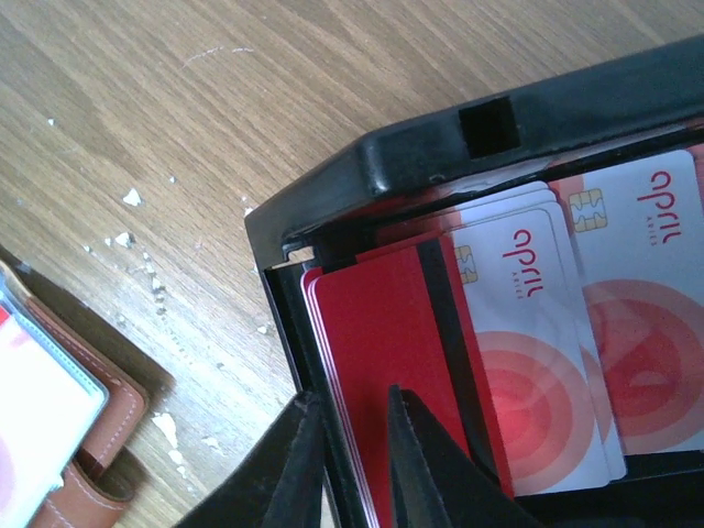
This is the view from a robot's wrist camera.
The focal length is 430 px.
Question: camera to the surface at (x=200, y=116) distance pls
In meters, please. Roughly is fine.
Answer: 0.14 m

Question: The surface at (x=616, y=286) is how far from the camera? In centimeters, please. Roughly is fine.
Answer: 11 cm

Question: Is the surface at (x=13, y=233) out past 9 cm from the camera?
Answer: yes

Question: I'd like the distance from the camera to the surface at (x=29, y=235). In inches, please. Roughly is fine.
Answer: 6 in

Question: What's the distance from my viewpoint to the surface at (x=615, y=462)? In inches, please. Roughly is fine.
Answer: 5 in

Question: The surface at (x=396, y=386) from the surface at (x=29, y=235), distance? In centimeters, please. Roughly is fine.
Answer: 15 cm

